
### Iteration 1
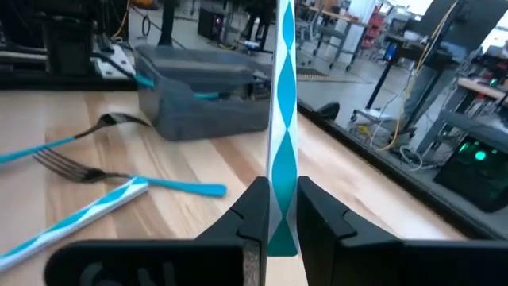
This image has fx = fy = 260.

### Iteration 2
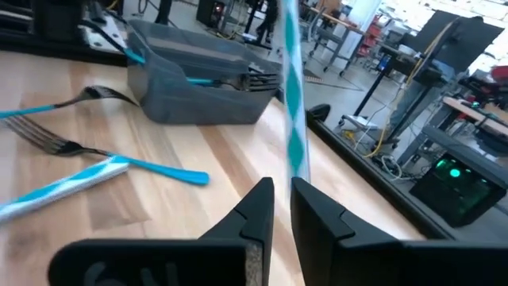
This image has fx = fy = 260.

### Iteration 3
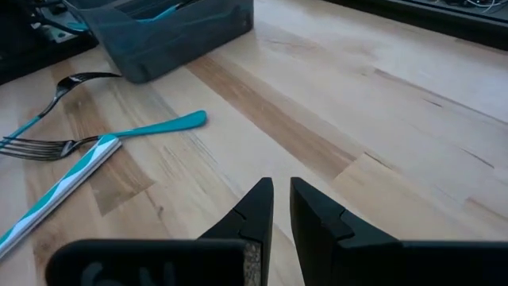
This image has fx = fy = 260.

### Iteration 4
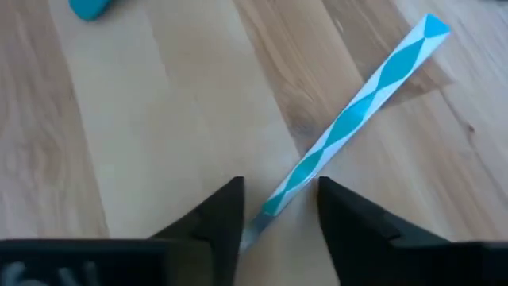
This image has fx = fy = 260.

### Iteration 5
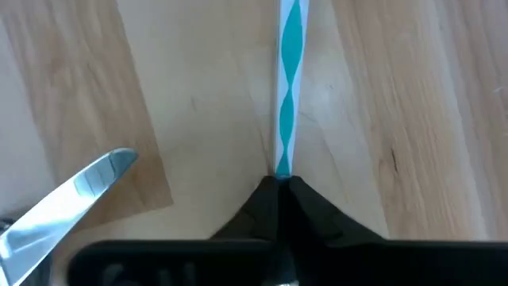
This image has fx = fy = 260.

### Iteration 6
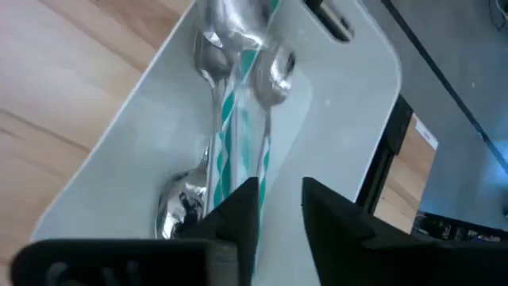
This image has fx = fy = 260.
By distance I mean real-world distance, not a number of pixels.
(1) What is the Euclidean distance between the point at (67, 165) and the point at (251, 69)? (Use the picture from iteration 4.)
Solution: 8.1 cm
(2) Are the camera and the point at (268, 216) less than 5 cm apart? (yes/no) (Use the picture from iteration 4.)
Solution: no
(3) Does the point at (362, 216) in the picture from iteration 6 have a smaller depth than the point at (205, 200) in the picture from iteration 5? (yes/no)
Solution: yes
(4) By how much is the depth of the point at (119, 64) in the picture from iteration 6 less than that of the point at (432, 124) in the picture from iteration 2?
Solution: 255.8 cm
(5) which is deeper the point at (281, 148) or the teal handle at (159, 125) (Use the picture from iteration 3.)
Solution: the teal handle at (159, 125)
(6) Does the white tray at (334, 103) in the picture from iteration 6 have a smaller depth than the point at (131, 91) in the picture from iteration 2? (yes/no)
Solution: yes
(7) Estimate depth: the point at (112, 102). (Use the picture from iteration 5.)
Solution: 10.1 cm
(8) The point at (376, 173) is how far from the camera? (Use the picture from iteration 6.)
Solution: 26.1 cm
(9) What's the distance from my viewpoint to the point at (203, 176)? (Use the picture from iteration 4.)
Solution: 10.0 cm
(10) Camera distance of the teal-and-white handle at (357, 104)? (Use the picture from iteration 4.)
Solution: 10.7 cm
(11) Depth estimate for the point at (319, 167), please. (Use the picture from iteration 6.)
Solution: 18.6 cm
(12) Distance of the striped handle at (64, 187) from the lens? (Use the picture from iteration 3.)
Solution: 18.9 cm
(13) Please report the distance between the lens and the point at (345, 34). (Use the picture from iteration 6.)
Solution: 18.0 cm
